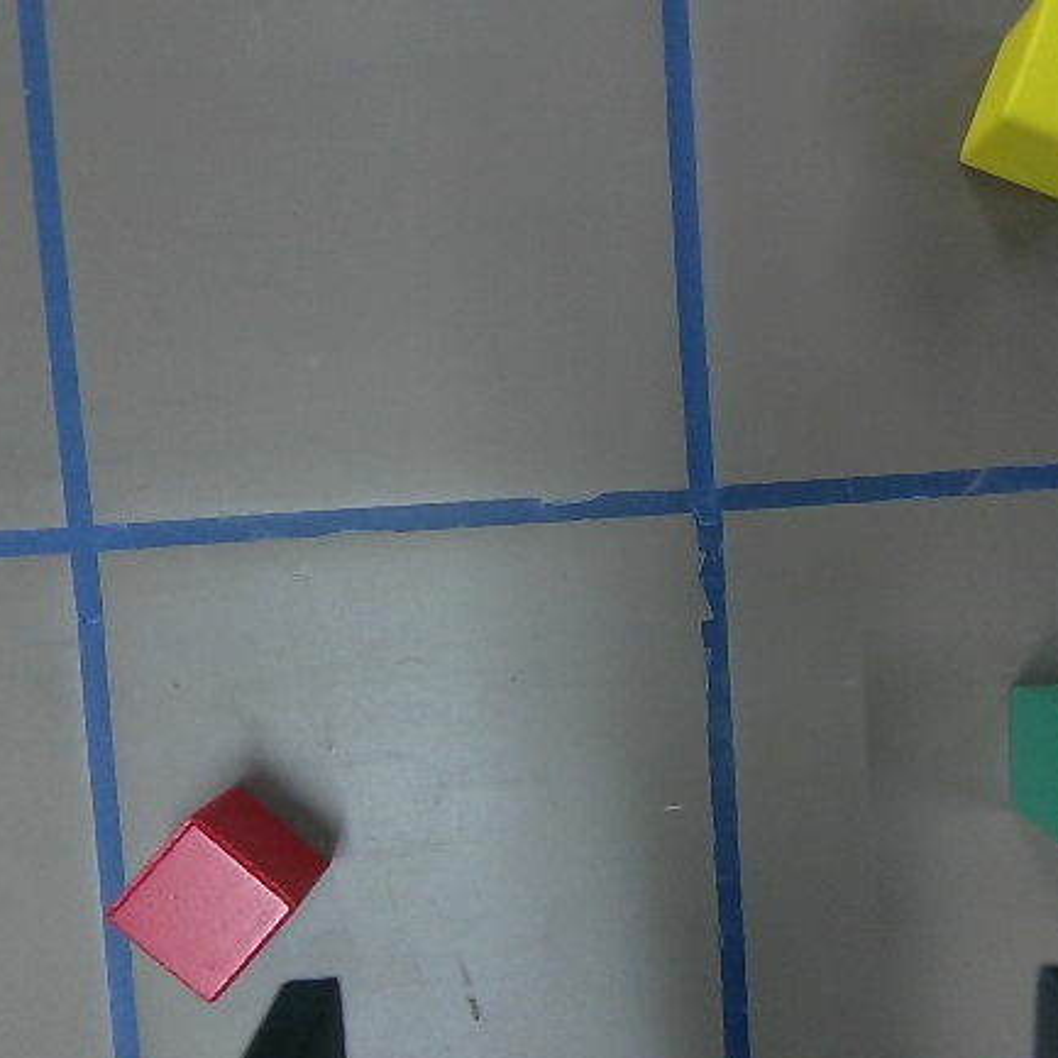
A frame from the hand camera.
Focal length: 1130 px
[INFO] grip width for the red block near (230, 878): 6.4 cm
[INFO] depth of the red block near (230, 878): 39.5 cm
